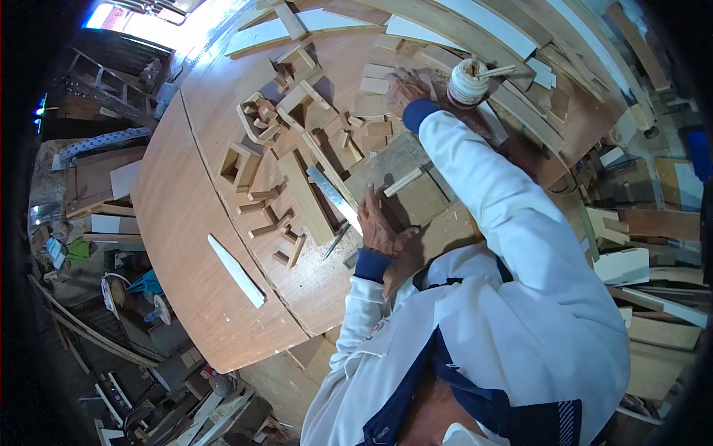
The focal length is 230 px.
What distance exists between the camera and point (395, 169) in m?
0.473

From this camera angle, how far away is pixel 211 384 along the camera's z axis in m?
1.622

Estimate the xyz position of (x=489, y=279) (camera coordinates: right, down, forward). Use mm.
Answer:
(232, 93, 391)

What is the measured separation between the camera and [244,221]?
0.627m

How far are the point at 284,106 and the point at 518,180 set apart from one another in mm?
523

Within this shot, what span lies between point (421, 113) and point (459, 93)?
4.83 inches

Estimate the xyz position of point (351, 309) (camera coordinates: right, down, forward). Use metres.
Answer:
(-0.035, 0.155, 0.433)

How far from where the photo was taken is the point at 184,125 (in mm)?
640

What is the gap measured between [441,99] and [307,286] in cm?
59.4

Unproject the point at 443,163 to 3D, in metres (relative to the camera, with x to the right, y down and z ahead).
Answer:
(0.121, -0.108, 0.346)

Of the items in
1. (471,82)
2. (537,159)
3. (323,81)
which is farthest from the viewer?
(323,81)

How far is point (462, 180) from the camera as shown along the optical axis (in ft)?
1.024

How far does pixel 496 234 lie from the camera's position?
0.832 feet

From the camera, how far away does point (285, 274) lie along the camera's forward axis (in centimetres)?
61.8

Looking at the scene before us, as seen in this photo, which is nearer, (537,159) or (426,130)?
(426,130)

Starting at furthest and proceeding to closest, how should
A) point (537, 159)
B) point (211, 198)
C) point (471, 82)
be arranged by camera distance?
point (211, 198) > point (537, 159) > point (471, 82)

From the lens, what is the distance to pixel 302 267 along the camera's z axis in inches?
23.66

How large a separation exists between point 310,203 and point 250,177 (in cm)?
21.8

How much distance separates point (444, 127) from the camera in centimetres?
32.1

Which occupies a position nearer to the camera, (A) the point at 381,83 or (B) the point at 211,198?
(A) the point at 381,83

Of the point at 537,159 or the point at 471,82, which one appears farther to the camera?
the point at 537,159

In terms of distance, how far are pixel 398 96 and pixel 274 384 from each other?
240.5 centimetres

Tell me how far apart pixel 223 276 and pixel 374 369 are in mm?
681
